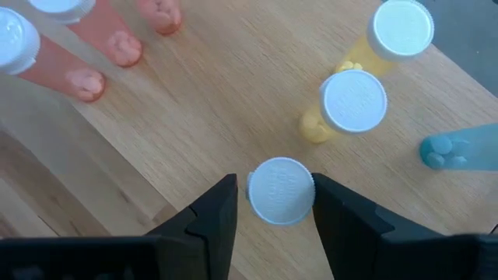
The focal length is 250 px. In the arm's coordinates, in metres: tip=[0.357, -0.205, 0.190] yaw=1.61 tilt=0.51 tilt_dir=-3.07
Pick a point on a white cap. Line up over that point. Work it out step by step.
White cap: pixel (281, 185)
Where the gripper would land: (278, 183)
Offset right in the picture ≈ 0.000 m
Offset up in the picture ≈ -0.001 m
Picture right, in the arm's axes = (cos(yaw), sin(yaw)) = (cos(1.61), sin(1.61)) = (-0.039, 0.999)
Picture up, in the arm's axes = (-sin(yaw), cos(yaw)) = (-0.999, -0.039)
Move = offset right × picture right + offset up × picture up = 0.000 × (-0.039, 0.999) + (-0.001) × (-0.999, -0.039) = (0.001, 0.000) m
Target = tip + move = (0.357, -0.205) + (0.001, 0.000) = (0.358, -0.205) m
Distance to move = √(0.001² + 0.000²) = 0.001 m
Lined up to begin with (within 0.02 m)? 0.001 < 0.02, so yes
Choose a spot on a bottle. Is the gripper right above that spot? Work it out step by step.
Bottle: pixel (35, 59)
Where the gripper would land: (278, 183)
Offset right in the picture ≈ -0.105 m
Offset up in the picture ≈ 0.052 m
Picture right, in the arm's axes = (cos(yaw), sin(yaw)) = (cos(1.61), sin(1.61)) = (-0.039, 0.999)
Picture up, in the arm's axes = (-sin(yaw), cos(yaw)) = (-0.999, -0.039)
Move = offset right × picture right + offset up × picture up = -0.105 × (-0.039, 0.999) + 0.052 × (-0.999, -0.039) = (-0.048, -0.107) m
Target = tip + move = (0.357, -0.205) + (-0.048, -0.107) = (0.309, -0.312) m
Distance to move = √((-0.048)² + (-0.107)²) = 0.117 m
Lined up (within 0.02 m)? 0.117 ≥ 0.02, so no
